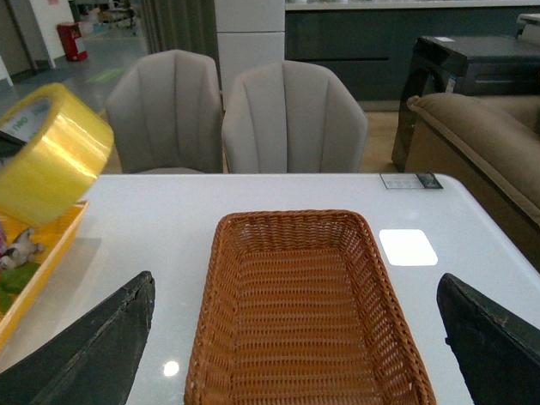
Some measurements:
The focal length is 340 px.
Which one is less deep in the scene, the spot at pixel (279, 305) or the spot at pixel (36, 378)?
The spot at pixel (36, 378), it seems.

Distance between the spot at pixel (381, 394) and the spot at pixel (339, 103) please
I get 0.900 m.

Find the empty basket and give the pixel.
(294, 340)

